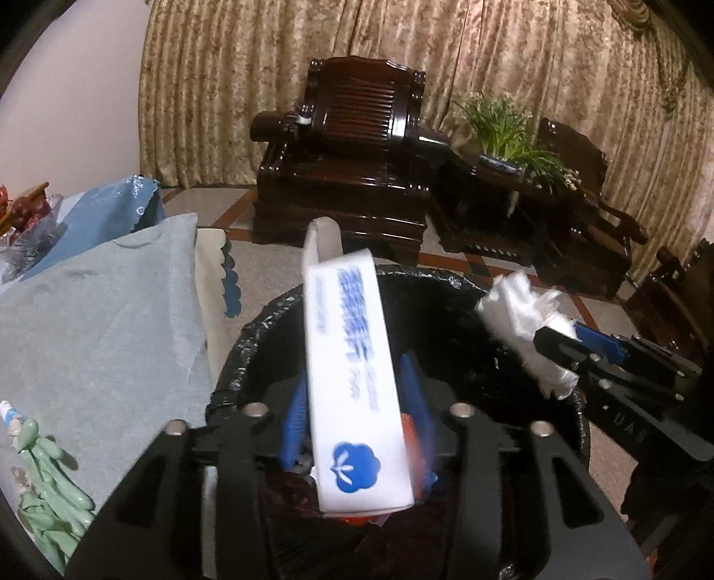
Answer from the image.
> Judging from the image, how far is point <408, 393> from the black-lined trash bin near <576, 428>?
~23.0 cm
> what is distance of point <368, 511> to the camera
~6.5 cm
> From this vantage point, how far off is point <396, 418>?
~8.1 cm
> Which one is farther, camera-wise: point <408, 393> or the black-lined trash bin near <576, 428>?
The black-lined trash bin near <576, 428>
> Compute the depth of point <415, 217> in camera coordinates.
~115.8 cm
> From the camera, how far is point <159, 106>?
~136.1 cm
